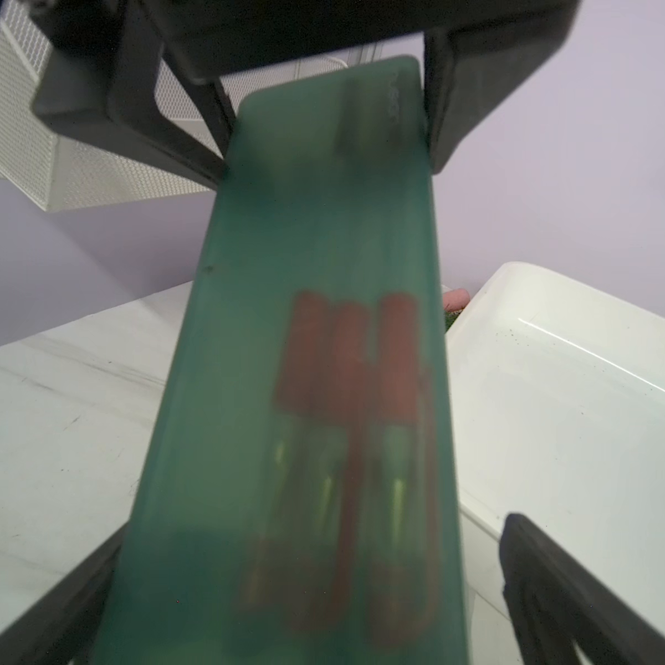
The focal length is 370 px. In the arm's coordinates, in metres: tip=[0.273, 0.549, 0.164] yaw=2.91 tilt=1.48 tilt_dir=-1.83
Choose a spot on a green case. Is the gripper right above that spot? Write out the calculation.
Green case: at (358, 578)
Going straight down, the gripper lands at: (323, 538)
Error right in the picture: about 0.001 m
Error up in the picture: about -0.019 m
Picture right, in the arm's axes = (cos(yaw), sin(yaw)) = (cos(2.91), sin(2.91)) = (-0.973, 0.230)
Picture up, in the arm's axes = (-sin(yaw), cos(yaw)) = (-0.230, -0.973)
Move = error right * picture right + error up * picture up = 0.001 * (-0.973, 0.230) + (-0.019) * (-0.230, -0.973) = (0.003, 0.019) m
Target = tip + move = (0.273, 0.549) + (0.003, 0.019) = (0.276, 0.568) m
Distance to move = sqrt(0.003^2 + 0.019^2) = 0.019 m
Lined up (within 0.02 m)? 0.019 < 0.02, so yes
